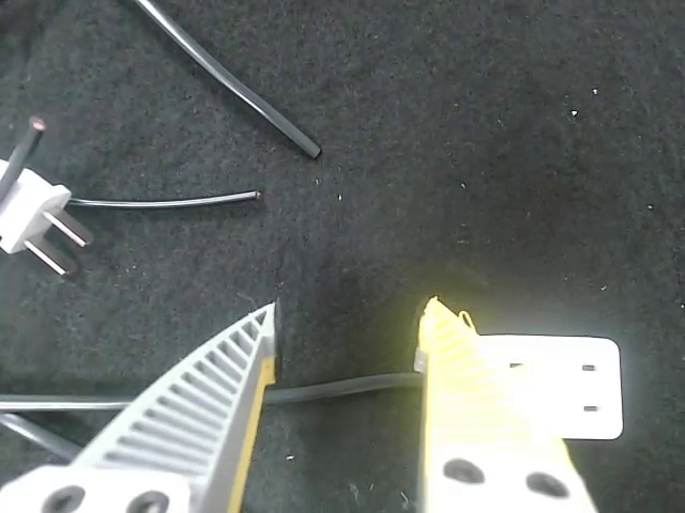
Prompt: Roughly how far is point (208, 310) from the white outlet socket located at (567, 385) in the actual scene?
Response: roughly 4.5 in

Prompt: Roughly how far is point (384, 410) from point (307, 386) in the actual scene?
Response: roughly 1.0 in

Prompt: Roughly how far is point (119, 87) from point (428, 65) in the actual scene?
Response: roughly 4.3 in

